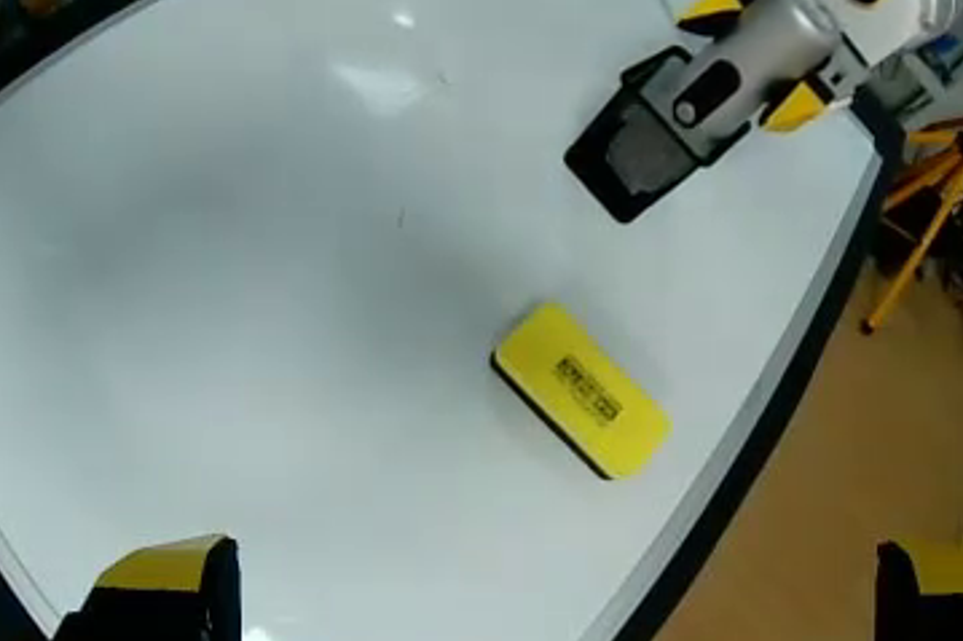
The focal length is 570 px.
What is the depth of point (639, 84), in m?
0.335
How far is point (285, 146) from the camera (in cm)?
33.6
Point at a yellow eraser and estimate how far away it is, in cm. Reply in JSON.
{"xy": [553, 360], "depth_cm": 32.4}
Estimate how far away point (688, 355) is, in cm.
39.2
